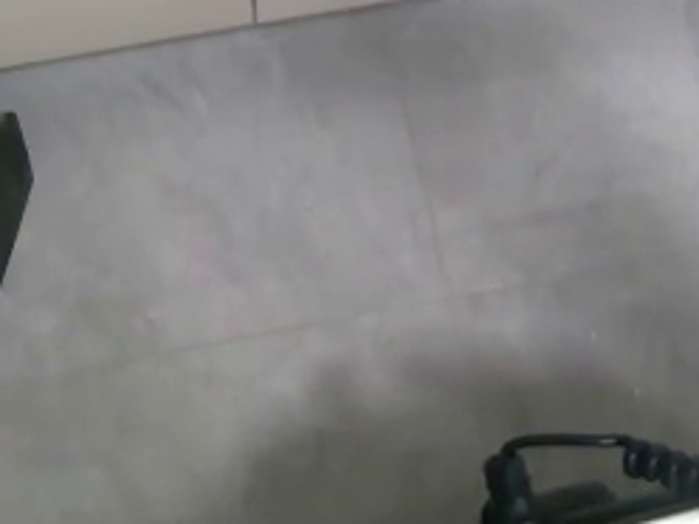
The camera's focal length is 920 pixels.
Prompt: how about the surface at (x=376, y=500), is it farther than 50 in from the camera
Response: Nope.

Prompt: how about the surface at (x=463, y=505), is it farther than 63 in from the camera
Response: Nope.

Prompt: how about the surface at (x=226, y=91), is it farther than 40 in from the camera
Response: Nope.

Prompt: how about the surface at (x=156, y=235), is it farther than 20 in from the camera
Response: Yep.

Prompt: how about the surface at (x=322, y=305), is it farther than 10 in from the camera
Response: Yep.

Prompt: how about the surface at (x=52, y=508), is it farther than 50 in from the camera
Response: Nope.

